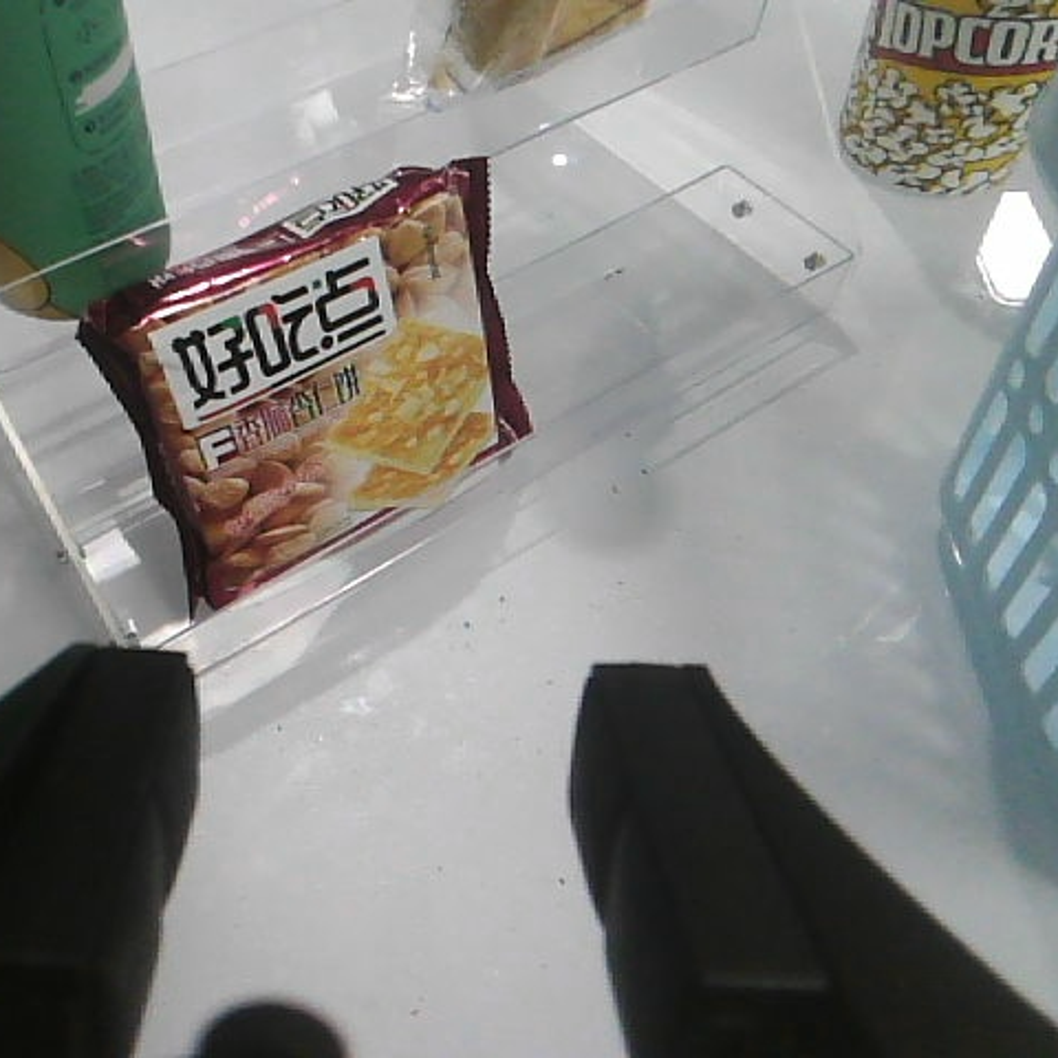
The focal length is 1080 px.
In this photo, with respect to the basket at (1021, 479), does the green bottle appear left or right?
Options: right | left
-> left
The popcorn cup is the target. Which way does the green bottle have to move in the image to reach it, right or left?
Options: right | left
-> right
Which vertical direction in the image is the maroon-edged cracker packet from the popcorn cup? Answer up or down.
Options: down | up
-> down
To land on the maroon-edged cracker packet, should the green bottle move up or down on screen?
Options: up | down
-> down
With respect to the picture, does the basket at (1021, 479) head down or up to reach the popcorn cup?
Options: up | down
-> up
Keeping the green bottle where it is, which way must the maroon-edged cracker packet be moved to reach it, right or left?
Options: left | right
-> left
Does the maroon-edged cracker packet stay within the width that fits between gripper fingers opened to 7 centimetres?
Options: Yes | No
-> No
